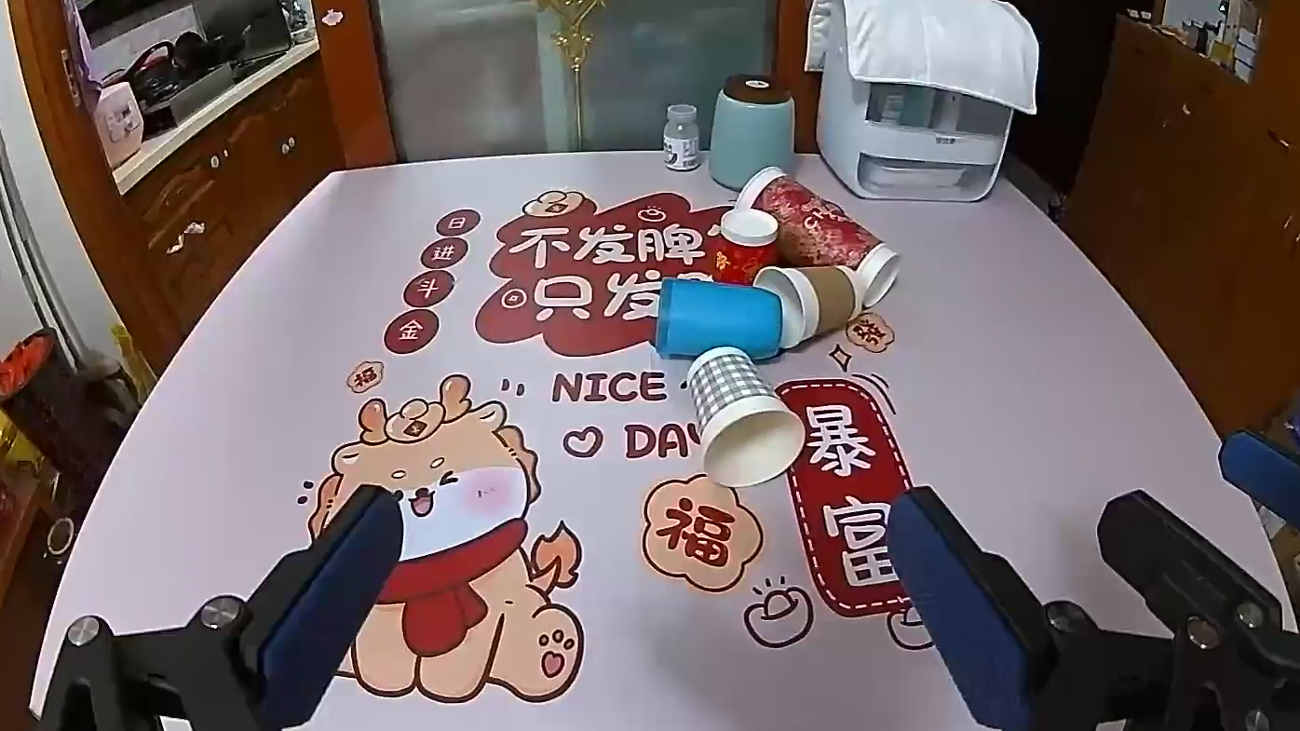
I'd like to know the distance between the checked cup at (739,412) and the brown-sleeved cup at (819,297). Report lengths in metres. Around 0.163m.
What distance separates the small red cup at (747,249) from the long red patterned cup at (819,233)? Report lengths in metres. That's roughly 0.086m.
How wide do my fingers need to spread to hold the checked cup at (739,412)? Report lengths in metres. Around 0.058m across.
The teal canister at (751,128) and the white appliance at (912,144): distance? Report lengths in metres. Around 0.213m.
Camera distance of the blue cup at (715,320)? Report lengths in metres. Estimated at 0.453m.
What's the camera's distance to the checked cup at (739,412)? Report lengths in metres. That's 0.360m.
